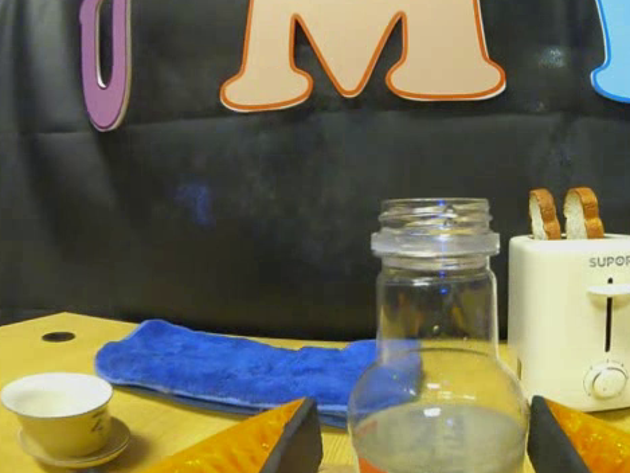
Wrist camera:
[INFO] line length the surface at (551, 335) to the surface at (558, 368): 3.5 cm.
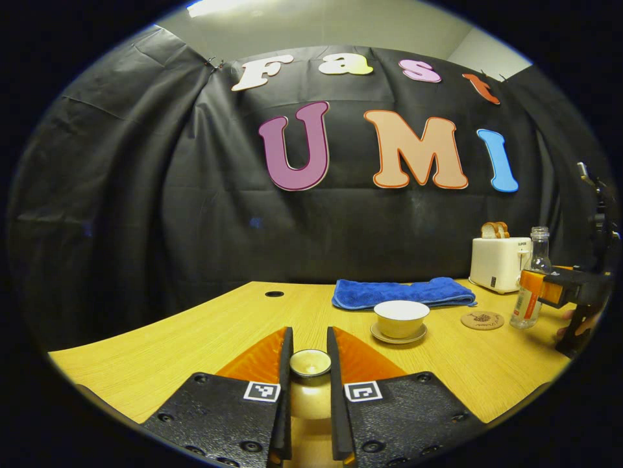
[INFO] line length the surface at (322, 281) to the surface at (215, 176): 55.8 cm.
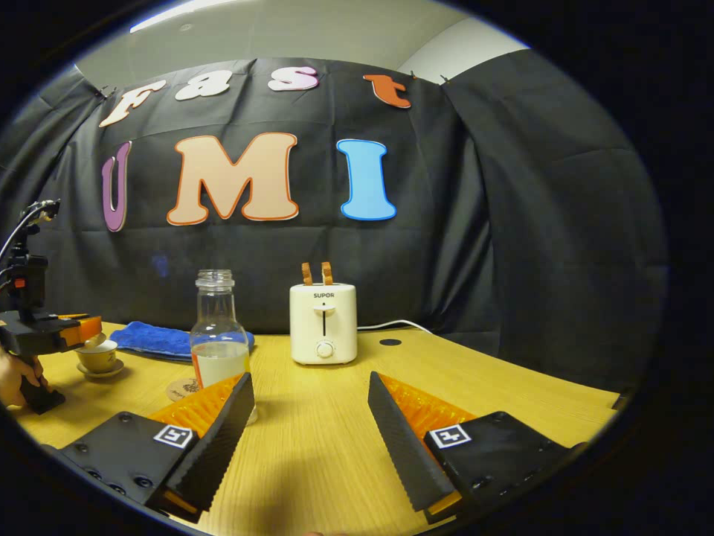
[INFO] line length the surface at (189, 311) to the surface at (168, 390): 40.9 cm.
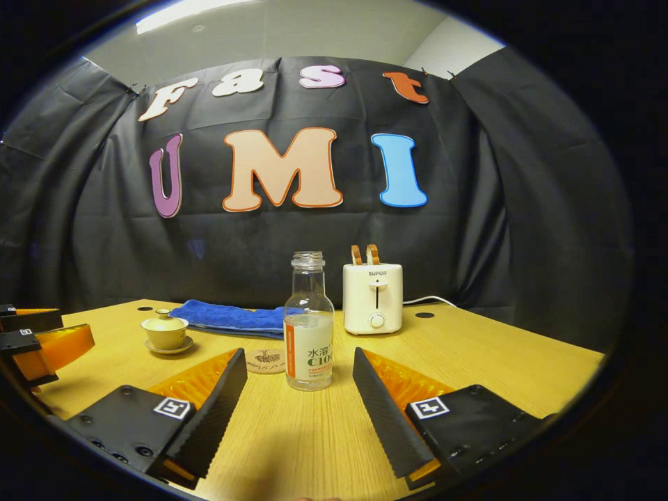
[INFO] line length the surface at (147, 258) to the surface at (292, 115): 80.1 cm.
